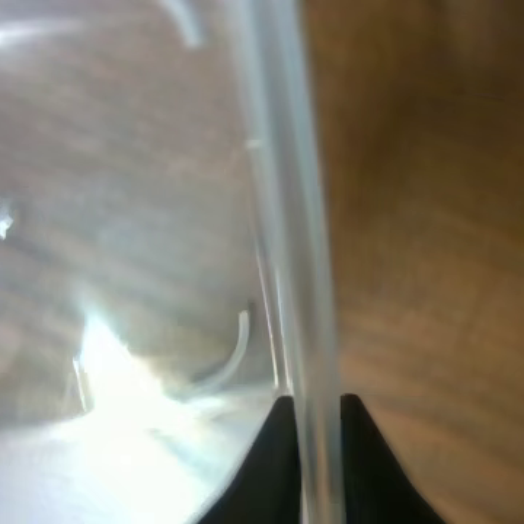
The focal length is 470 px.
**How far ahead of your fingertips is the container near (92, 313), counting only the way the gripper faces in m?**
0.071

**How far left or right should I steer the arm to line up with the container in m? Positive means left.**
0.078

